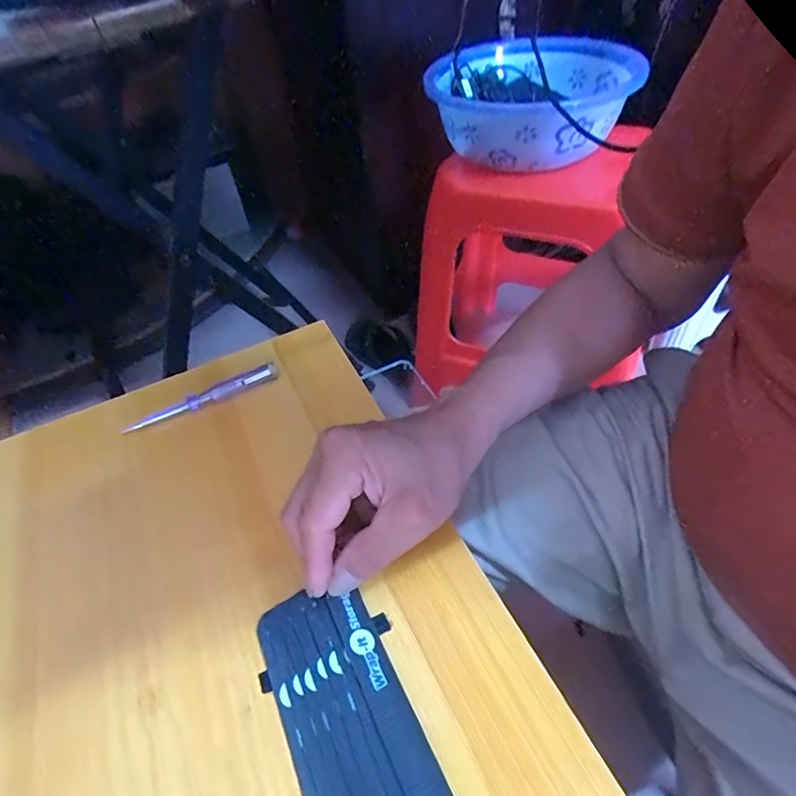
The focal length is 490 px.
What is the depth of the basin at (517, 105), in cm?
73.3
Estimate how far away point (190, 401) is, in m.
0.38
